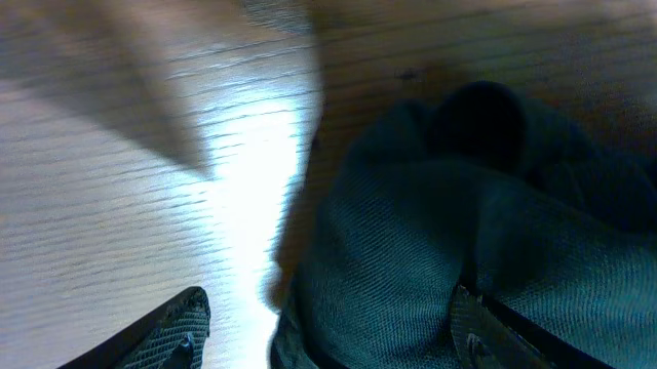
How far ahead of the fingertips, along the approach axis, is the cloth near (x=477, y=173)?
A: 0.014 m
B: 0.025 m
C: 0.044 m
A: 0.014 m
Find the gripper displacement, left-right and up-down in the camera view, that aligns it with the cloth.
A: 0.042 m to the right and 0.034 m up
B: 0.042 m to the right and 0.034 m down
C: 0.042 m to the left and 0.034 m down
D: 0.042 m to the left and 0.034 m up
A: 0.042 m to the right and 0.034 m up
